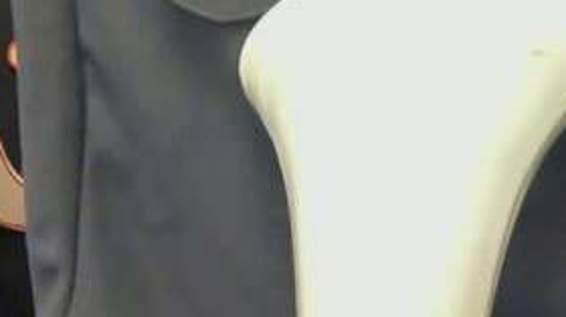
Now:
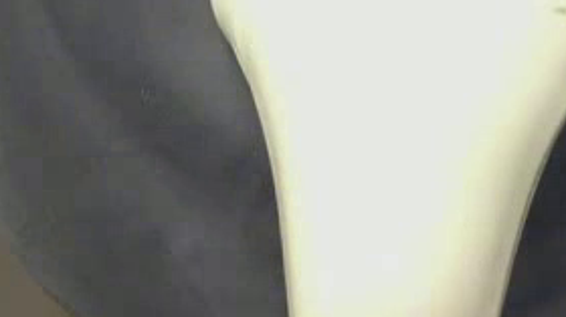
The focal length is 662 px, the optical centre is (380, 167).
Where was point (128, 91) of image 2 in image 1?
out of view
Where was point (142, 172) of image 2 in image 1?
out of view
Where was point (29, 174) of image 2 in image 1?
out of view
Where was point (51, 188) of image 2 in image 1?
out of view
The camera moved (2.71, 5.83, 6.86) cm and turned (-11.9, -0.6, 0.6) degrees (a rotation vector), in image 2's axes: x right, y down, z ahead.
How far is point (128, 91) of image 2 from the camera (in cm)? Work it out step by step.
Match in image 1: out of view, so can't triangulate
Depth ≈ 18.8 cm
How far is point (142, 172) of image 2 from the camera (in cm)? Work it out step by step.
Match in image 1: out of view, so can't triangulate
Depth ≈ 19.9 cm
